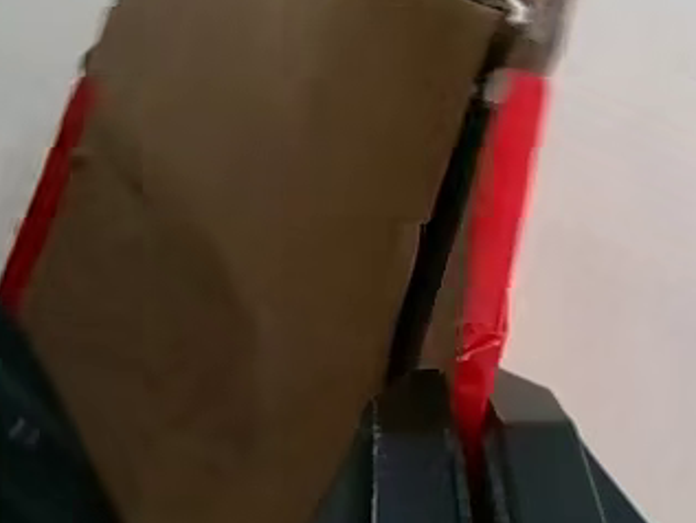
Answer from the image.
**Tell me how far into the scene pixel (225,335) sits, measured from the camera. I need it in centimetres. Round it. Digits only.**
13

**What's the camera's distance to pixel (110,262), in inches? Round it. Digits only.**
5

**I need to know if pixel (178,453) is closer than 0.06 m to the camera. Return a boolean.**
false

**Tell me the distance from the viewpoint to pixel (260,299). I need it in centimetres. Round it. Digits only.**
13

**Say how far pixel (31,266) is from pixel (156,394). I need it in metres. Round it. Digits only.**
0.03

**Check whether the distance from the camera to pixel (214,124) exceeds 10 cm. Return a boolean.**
true

